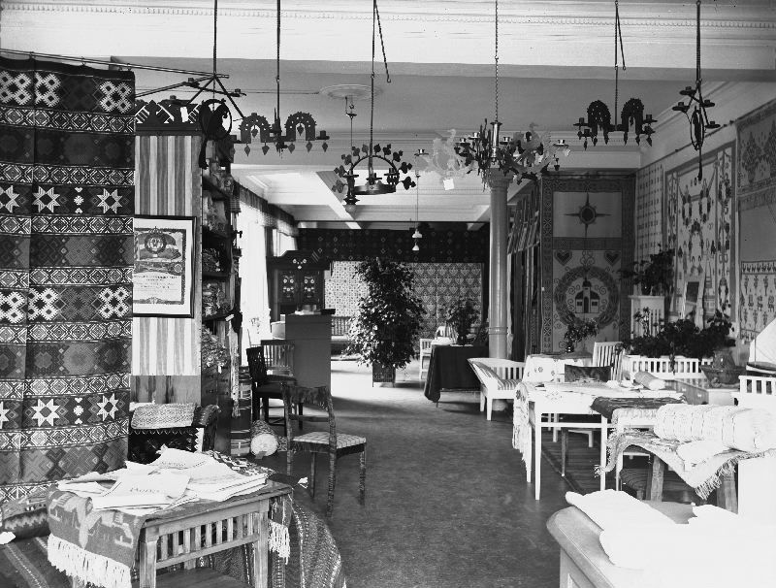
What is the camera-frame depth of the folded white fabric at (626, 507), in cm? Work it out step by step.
Edges: (565, 494), (674, 524)
True size parallel to the image plane ~ 31.4 cm
Size in pixels = sqrt((674 - 565)**2 + (524 - 494)**2) = 113 px
Focal length ~ 770 px
Depth = focal length * true size / size in pixels = 770 * 31.4 / 113 = 214.0 cm
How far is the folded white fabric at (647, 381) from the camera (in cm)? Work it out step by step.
Edges: (634, 374), (664, 388)
True size parallel to the image plane ~ 27.6 cm
Size in pixels = sqrt((664 - 634)**2 + (388 - 374)**2) = 33 px
Depth = focal length * true size / size in pixels = 770 * 27.6 / 33 = 644.0 cm
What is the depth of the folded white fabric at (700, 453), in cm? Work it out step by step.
Edges: (684, 465), (729, 447)
True size parallel to the image plane ~ 18.9 cm
Size in pixels = sqrt((729 - 684)**2 + (465 - 447)**2) = 48 px
Depth = focal length * true size / size in pixels = 770 * 18.9 / 48 = 303.2 cm
